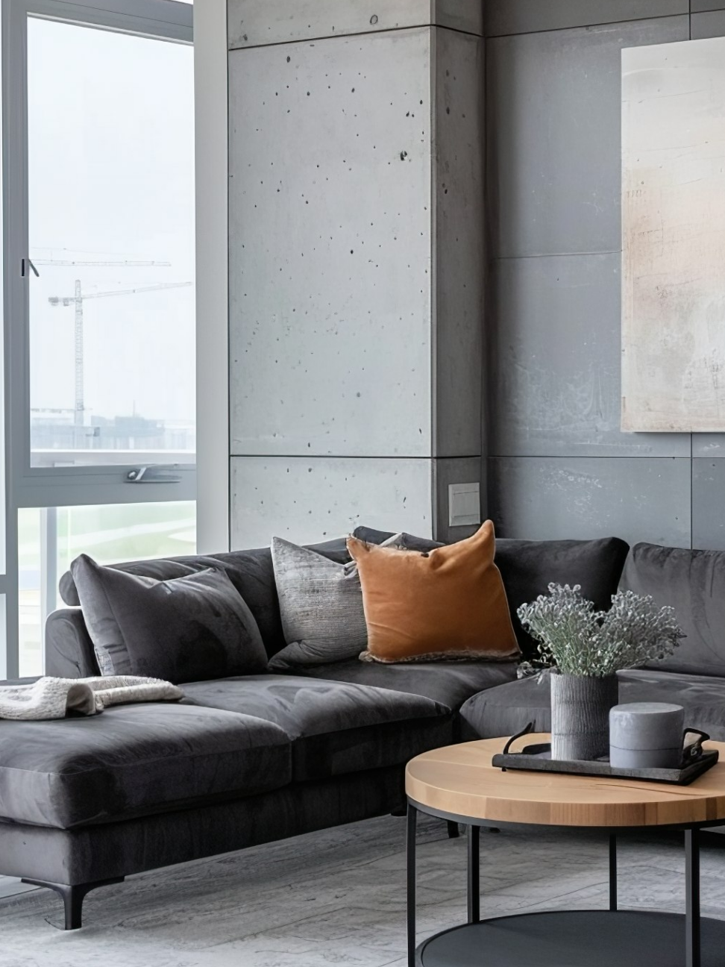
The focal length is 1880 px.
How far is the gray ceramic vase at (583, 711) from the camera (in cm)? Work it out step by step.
Opposite edges: (583, 675), (583, 760)
Actual size ≈ 18.5 cm
Size in the image = 760 - 675 = 85 px
Distance = focal length × actual size / size in the image = 1880 × 18.5 / 85 = 409.2 cm
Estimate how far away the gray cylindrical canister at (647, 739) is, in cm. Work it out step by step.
Opposite edges: (609, 734), (684, 734)
Actual size ≈ 15.6 cm
Size in the image = 684 - 609 = 75 px
Distance = focal length × actual size / size in the image = 1880 × 15.6 / 75 = 391.0 cm
